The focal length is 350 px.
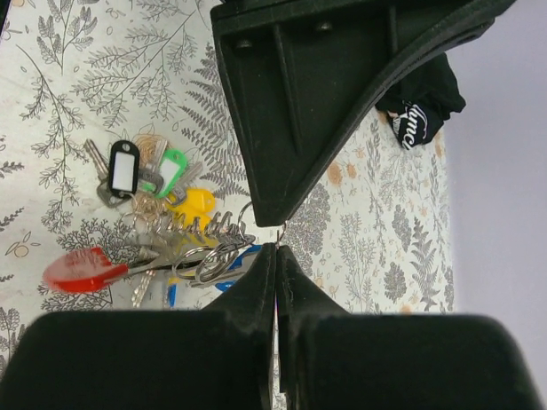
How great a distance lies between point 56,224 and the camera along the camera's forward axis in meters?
0.236

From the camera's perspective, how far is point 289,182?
0.468ft

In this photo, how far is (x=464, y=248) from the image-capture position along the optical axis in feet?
2.166

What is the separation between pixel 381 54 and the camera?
0.120 m

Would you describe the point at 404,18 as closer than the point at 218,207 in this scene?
Yes

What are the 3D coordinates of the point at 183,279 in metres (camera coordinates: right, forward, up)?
(-0.075, 0.289, -0.062)

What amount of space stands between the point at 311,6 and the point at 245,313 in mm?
96

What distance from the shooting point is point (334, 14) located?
0.369 ft

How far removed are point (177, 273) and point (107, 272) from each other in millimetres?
52

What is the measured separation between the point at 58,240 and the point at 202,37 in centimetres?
22.8

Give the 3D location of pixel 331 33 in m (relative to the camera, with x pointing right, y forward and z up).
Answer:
(0.021, 0.123, 0.061)

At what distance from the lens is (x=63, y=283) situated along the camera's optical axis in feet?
0.739

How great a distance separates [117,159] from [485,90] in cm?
71.7

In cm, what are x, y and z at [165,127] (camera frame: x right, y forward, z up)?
(-9.3, 30.0, 6.7)

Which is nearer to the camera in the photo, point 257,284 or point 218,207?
point 257,284

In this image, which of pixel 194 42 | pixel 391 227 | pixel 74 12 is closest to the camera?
pixel 74 12

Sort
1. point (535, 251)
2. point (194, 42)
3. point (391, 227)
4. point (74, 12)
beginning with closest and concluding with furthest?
point (74, 12) → point (194, 42) → point (391, 227) → point (535, 251)

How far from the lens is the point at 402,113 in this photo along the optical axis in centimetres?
53.5

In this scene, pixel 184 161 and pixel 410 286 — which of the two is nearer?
pixel 184 161

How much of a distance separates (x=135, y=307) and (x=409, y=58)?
24.4 cm

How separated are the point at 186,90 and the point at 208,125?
37 mm

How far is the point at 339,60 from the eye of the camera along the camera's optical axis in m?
0.125

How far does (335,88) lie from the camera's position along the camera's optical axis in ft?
0.419
